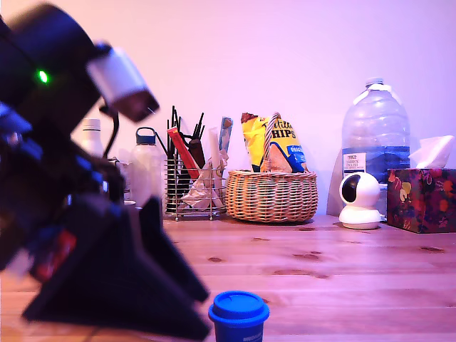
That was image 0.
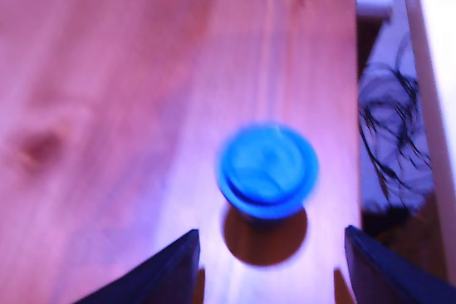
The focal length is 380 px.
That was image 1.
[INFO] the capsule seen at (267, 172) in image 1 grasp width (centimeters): 3.4
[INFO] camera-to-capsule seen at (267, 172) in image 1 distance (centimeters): 12.7
